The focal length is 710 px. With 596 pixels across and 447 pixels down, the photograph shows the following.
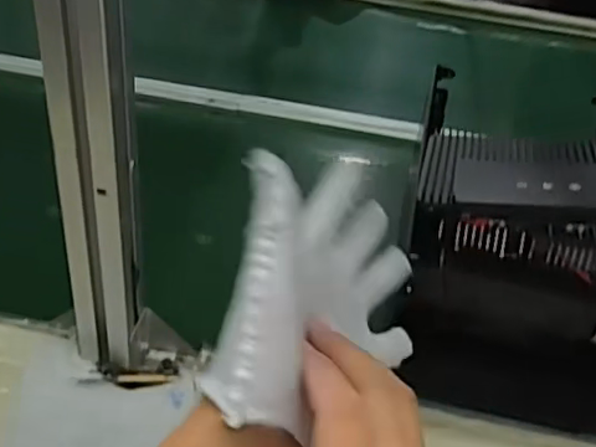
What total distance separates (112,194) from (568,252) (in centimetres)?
35.1

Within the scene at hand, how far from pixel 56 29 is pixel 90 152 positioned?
8.0 cm

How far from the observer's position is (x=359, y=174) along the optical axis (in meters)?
0.392

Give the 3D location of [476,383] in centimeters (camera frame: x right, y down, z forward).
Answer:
(15.9, 14.3, 64.1)

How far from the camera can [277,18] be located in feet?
3.827

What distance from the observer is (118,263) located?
47.8cm

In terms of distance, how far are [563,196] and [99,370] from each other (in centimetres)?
37.3

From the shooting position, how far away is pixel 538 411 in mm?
601

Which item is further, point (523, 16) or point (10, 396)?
point (523, 16)

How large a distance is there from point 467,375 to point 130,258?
0.331 meters

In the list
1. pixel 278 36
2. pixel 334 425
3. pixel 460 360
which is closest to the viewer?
pixel 334 425

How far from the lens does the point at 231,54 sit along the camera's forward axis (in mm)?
1131

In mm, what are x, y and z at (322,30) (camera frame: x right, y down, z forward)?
(39, -319, 1165)

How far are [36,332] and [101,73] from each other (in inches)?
10.31

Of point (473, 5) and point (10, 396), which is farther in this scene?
point (473, 5)

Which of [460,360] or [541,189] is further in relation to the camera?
[460,360]

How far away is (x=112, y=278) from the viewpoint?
1.604 ft

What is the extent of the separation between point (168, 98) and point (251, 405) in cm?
66.1

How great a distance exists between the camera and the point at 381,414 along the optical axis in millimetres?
290

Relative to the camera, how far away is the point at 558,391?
0.591m

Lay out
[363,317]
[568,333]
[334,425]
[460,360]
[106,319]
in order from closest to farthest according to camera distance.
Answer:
1. [334,425]
2. [363,317]
3. [106,319]
4. [568,333]
5. [460,360]

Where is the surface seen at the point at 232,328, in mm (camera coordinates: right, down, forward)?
(-27, 44, 294)

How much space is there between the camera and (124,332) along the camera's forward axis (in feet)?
1.720
